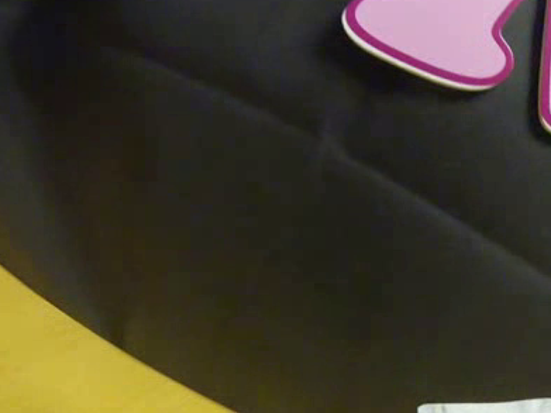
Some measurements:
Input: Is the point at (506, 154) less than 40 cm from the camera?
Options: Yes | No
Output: Yes
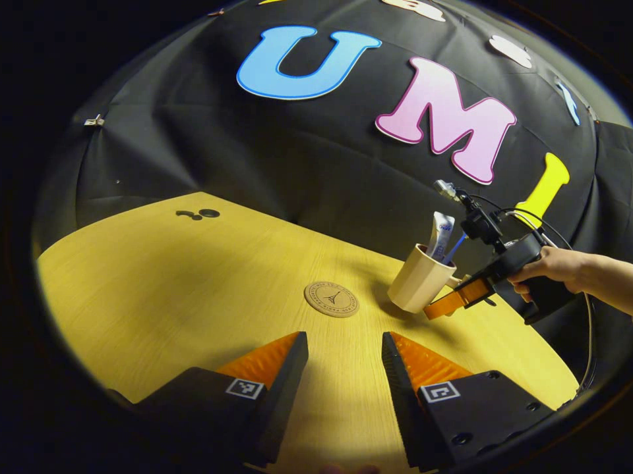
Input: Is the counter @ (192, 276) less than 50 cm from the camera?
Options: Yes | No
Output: Yes
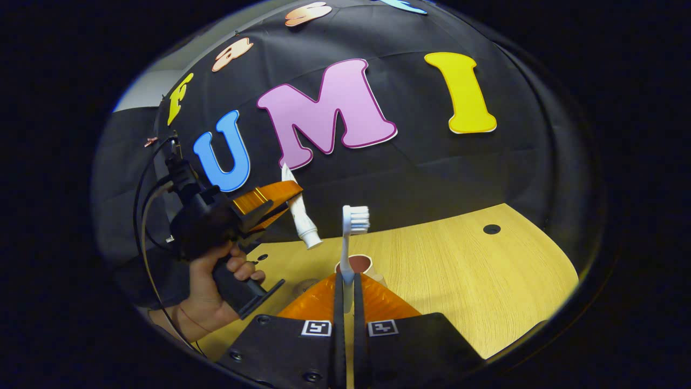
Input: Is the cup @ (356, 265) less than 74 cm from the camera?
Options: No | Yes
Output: Yes
